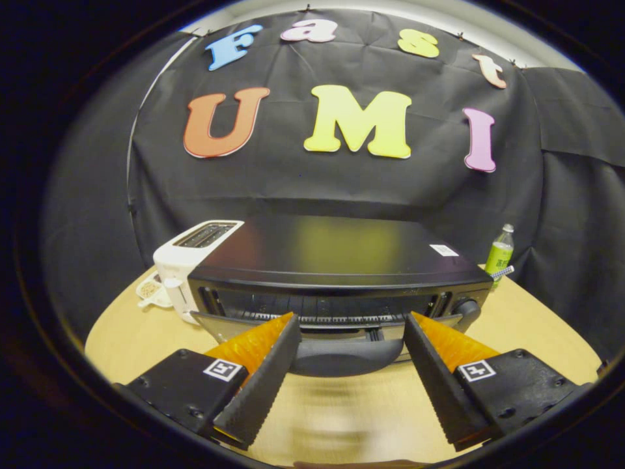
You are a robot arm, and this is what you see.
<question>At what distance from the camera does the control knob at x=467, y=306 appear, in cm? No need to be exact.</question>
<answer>Estimated at 18 centimetres.</answer>
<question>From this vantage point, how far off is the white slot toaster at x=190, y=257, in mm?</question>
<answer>Its depth is about 289 millimetres.</answer>
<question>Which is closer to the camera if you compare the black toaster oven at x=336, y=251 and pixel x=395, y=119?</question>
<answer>The black toaster oven at x=336, y=251 is closest.</answer>
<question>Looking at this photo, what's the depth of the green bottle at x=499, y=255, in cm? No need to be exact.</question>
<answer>36 centimetres, roughly.</answer>
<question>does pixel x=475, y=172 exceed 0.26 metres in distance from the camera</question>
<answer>yes</answer>
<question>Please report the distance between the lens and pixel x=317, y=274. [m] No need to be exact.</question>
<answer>It's 0.20 metres away.</answer>
